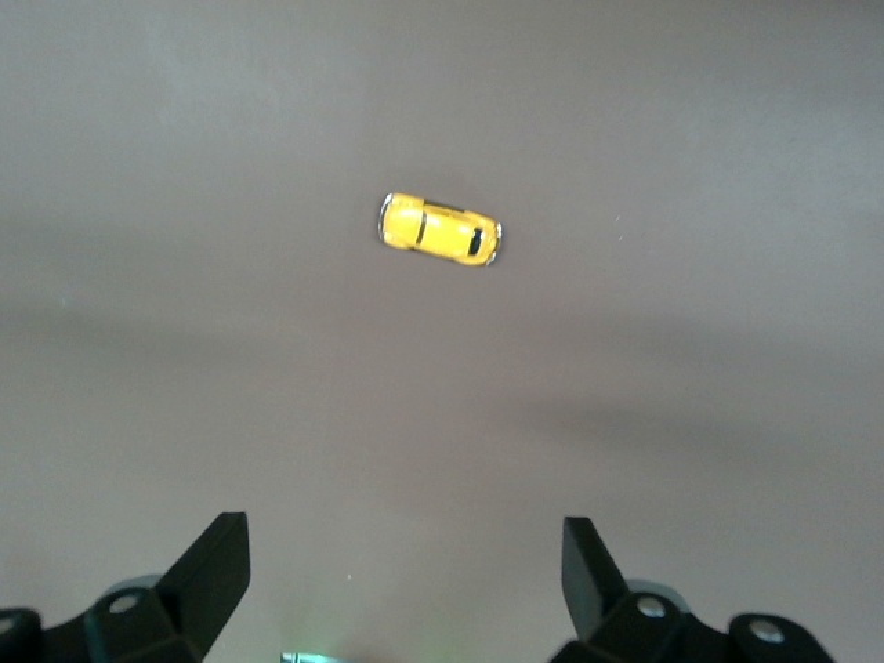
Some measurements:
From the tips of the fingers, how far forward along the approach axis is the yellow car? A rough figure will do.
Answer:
0.33 m
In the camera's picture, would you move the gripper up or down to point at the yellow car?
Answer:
Up
